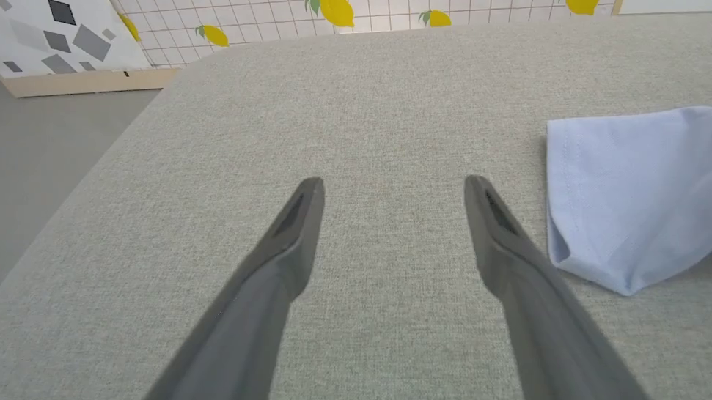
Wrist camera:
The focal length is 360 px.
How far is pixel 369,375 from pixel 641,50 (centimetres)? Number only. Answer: 34.9
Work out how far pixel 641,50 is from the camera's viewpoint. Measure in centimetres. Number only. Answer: 28.7
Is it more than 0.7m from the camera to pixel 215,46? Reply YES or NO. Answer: YES
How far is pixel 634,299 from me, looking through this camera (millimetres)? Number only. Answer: 161
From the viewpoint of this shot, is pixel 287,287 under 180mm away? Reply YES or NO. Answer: YES
